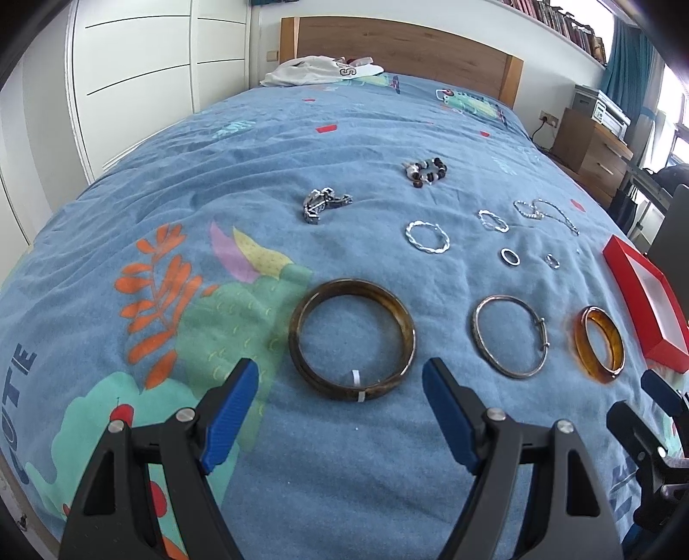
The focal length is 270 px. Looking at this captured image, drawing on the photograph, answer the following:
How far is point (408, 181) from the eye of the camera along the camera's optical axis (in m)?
0.280

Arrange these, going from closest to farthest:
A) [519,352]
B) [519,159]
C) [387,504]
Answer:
1. [387,504]
2. [519,352]
3. [519,159]

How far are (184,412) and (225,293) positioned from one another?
0.351 feet

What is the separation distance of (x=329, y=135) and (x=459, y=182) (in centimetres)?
20.4

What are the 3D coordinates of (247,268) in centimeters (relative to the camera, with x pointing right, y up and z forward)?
(-6.6, 1.5, 17.9)

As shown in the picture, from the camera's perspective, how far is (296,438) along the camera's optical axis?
11.6 centimetres

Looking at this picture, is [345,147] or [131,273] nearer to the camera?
[131,273]

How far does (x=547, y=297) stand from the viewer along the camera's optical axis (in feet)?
0.599

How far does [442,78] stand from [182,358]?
1839 mm

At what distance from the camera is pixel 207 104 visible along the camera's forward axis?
1.081 metres

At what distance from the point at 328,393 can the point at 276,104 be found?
2.368 ft

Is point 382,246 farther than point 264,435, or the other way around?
point 382,246

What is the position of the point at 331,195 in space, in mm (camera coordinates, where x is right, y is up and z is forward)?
(-9, 91, 242)

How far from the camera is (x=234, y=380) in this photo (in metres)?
0.093

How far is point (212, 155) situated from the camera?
30.7cm

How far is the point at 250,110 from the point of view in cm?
53.1

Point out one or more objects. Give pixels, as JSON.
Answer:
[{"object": "dark bangle", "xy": [352, 338]}]

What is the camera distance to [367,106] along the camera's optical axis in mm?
614
